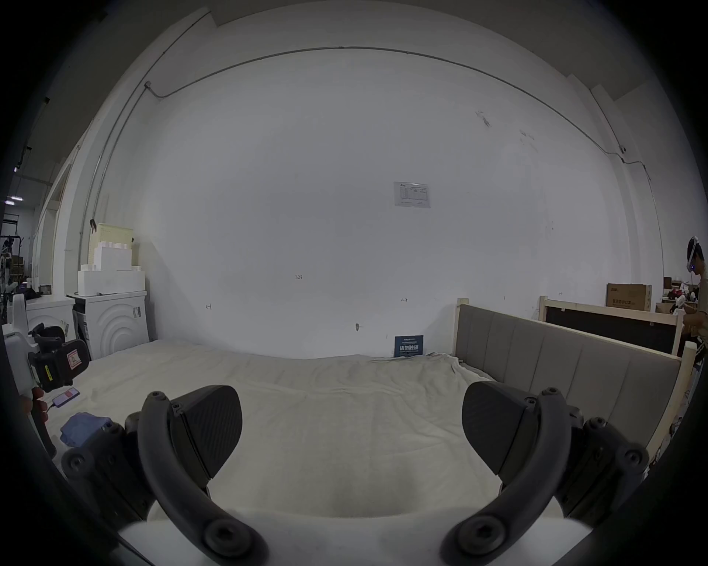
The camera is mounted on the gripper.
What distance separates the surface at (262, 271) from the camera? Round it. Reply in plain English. It's roughly 116 cm from the lens.
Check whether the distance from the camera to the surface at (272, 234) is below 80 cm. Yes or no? no
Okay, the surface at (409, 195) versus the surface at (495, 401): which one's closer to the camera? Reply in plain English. The surface at (495, 401), I think.
